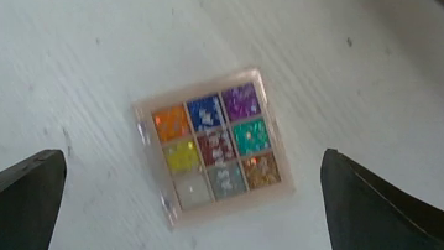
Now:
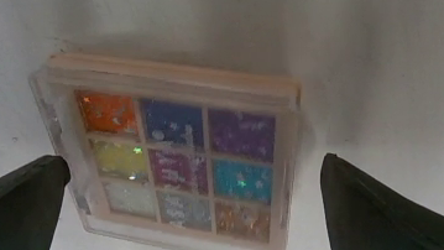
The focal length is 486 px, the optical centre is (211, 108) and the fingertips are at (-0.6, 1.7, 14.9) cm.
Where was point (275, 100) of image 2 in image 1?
[248, 72]
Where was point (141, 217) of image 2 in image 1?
[203, 204]
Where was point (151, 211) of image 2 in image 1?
[207, 195]
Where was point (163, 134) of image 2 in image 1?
[202, 122]
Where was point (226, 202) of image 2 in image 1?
[247, 159]
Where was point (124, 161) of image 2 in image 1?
[184, 158]
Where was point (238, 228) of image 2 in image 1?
[260, 181]
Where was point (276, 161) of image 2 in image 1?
[262, 111]
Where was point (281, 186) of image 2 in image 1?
[271, 126]
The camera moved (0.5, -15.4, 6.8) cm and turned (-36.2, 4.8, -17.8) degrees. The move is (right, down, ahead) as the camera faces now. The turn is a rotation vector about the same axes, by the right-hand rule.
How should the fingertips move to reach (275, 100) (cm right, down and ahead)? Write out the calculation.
Match in image 1: (248, 72)
Lens distortion: small
Corrected for the turn = (248, 72) rotated by (36.2, -4.8, 17.8) degrees = (281, -286)
Parallax in y = -286 − 100 = -386 px
Pixels from centre = -286 − 108 = -394 px
Depth = (focal length × move down − pixels from centre × move ahead) ÷ parallax = (486 × (-15.4) − (-394) × 6.8) ÷ (-386) = (-7484.4 − (-2679.2)) ÷ (-386) = -4805.2 ÷ (-386) = 12.4 cm
Right of the camera = (x − centre x) × depth ÷ focal length = (275 − 211) × 12.4 ÷ 486 = 1.6 cm
Down from the camera = (y − centre y) × depth ÷ focal length = (100 − 108) × 12.4 ÷ 486 = -0.2 cm
From the fingertips = (right, down, depth) − fingertips = (1.6, -0.2, 12.4) − (-0.6, 1.7, 14.9) = (2.2, -1.9, -2.5) cm
Is that point where the fingertips would close? no
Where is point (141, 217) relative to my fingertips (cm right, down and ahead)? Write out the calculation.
Match in image 1: (203, 204)
Lens distortion: small
Corrected for the turn = (203, 204) rotated by (36.2, -4.8, 17.8) degrees = (179, -129)
Parallax in y = -129 − 217 = -346 px
Pixels from centre = -129 − 108 = -237 px
Depth = (focal length × move down − pixels from centre × move ahead) ÷ parallax = (486 × (-15.4) − (-237) × 6.8) ÷ (-346) = (-7484.4 − (-1611.6)) ÷ (-346) = -5872.8 ÷ (-346) = 17.0 cm
Right of the camera = (x − centre x) × depth ÷ focal length = (141 − 211) × 17.0 ÷ 486 = -2.4 cm
Down from the camera = (y − centre y) × depth ÷ focal length = (217 − 108) × 17.0 ÷ 486 = 3.8 cm
From the fingertips = (right, down, depth) − fingertips = (-2.4, 3.8, 17.0) − (-0.6, 1.7, 14.9) = (-1.8, 2.1, 2.1) cm
Is that point where the fingertips would close? no
